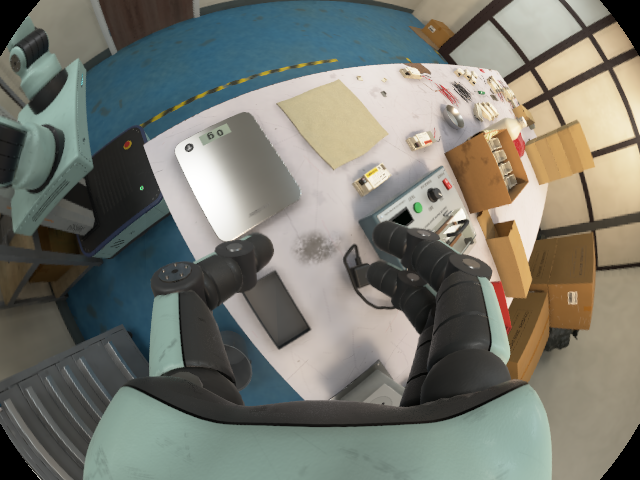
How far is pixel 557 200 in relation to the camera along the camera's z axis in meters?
1.757

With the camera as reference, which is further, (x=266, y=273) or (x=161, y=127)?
(x=161, y=127)

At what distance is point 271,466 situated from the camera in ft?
0.052

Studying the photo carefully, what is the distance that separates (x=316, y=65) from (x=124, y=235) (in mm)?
1717

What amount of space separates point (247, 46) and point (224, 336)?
1994 mm

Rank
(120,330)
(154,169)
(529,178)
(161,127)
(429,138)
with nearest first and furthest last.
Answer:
(154,169)
(429,138)
(120,330)
(529,178)
(161,127)

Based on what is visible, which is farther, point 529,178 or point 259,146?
point 529,178

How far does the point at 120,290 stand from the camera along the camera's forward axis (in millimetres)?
838

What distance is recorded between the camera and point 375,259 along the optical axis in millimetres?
443

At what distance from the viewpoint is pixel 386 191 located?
0.471 metres

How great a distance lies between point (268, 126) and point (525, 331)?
158.8 cm

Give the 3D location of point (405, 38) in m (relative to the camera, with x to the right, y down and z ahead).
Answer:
(1.101, -2.595, 1.871)

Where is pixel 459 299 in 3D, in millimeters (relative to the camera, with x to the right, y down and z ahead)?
(47, 20, 63)

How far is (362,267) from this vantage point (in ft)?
1.261

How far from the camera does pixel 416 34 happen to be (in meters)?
2.009

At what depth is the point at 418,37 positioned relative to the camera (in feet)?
6.568

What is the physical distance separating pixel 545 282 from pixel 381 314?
1.491 meters

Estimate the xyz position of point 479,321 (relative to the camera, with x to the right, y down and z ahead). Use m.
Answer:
(0.045, 0.023, 0.049)

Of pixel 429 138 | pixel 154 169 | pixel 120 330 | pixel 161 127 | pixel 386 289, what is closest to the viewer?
pixel 386 289

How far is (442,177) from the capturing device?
1.456 feet

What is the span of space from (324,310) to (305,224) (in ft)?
0.535

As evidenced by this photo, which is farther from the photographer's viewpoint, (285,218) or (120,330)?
(120,330)

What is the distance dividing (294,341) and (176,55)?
2.034 m
